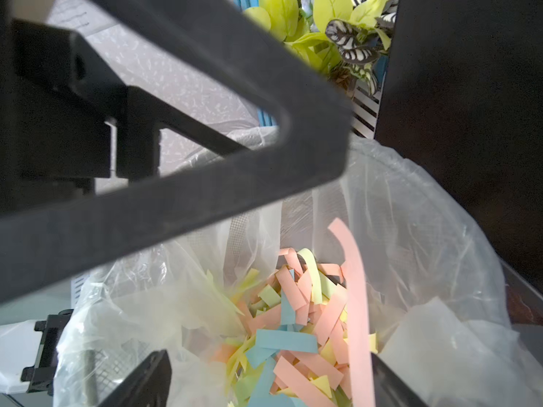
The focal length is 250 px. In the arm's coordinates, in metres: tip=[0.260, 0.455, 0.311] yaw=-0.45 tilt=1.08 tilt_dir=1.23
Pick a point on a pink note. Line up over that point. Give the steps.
Pink note: at (316, 362)
Going straight down, the gripper lands at: (302, 387)
Offset right in the image ≈ 0.017 m
Offset up in the image ≈ 0.023 m
Image right, in the arm's axes = (cos(yaw), sin(yaw)) = (cos(-0.45), sin(-0.45)) = (0.900, -0.435)
Image up, in the arm's axes = (-sin(yaw), cos(yaw)) = (0.435, 0.900)
Move = offset right × image right + offset up × image up = 0.017 × (0.900, -0.435) + 0.023 × (0.435, 0.900) = (0.025, 0.013) m
Target = tip + move = (0.260, 0.455) + (0.025, 0.013) = (0.285, 0.468) m
Distance to move = √(0.025² + 0.013²) = 0.028 m
Already lined up (within 0.02 m)? 0.028 ≥ 0.02, so no
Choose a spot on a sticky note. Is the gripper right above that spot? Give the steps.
Sticky note: at (294, 341)
Going straight down, the gripper lands at: (302, 387)
Offset right in the image ≈ -0.007 m
Offset up in the image ≈ 0.043 m
Image right, in the arm's axes = (cos(yaw), sin(yaw)) = (cos(-0.45), sin(-0.45)) = (0.900, -0.435)
Image up, in the arm's axes = (-sin(yaw), cos(yaw)) = (0.435, 0.900)
Move = offset right × image right + offset up × image up = -0.007 × (0.900, -0.435) + 0.043 × (0.435, 0.900) = (0.012, 0.042) m
Target = tip + move = (0.260, 0.455) + (0.012, 0.042) = (0.272, 0.497) m
Distance to move = √(0.012² + 0.042²) = 0.044 m
Lined up (within 0.02 m)? 0.044 ≥ 0.02, so no
